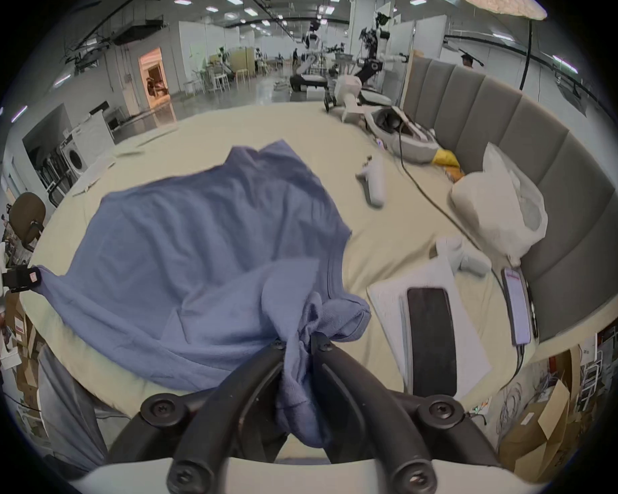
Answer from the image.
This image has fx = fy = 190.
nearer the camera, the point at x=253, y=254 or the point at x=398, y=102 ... the point at x=253, y=254
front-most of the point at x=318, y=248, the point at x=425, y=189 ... the point at x=318, y=248
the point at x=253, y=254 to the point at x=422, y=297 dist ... 243 mm
